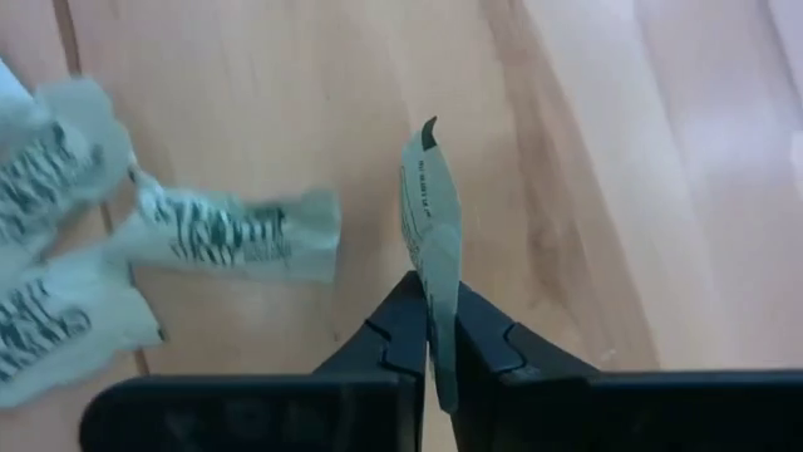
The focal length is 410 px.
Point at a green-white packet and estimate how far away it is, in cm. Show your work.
Location: (191, 230)
Edges: (129, 216), (339, 240)
Apparent span = √((339 − 129)² + (240 − 216)²) = 211 px
Real span ≈ 5.2 cm
Depth = focal length × real span ÷ apparent span = 410 × 5.2 ÷ 211 = 10.1 cm
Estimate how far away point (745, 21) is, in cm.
14.5
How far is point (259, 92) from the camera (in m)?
0.116
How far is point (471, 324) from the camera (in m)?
0.076
